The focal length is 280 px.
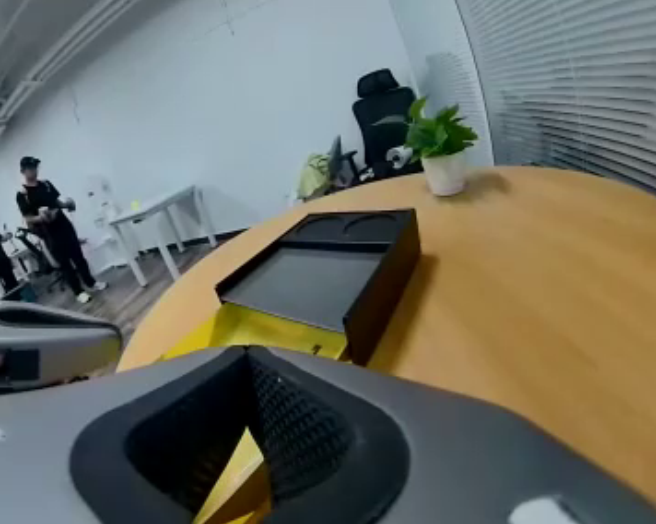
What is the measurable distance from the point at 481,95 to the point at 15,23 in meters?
4.51

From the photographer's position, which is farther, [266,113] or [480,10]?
[266,113]

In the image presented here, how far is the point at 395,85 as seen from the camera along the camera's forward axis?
77.74 inches

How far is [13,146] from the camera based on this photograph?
8.254ft

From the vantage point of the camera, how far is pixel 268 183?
8.769ft

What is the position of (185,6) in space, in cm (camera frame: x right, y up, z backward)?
(-125.6, 246.1, -173.4)

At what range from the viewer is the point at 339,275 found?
362 mm

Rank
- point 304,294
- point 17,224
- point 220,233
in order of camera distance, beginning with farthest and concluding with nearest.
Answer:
point 17,224 → point 220,233 → point 304,294

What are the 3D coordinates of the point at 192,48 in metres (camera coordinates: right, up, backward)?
(-1.229, 2.060, -1.970)

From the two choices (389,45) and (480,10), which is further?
(389,45)

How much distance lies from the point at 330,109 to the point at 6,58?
439.0 cm

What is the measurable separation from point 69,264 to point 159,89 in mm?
2189

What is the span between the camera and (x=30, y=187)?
5.451ft

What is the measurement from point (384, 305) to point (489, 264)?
181mm

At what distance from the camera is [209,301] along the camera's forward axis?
0.49 m

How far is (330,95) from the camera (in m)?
2.19

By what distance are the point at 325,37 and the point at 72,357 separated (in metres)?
2.65

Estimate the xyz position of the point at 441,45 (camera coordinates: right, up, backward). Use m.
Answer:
(0.653, 1.054, -1.180)

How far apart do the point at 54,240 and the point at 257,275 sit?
3050 millimetres

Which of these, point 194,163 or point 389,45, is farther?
point 194,163

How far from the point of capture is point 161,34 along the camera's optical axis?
6.126 ft

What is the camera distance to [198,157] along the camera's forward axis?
2.56 meters

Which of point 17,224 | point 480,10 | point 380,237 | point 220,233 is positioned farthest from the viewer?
point 17,224
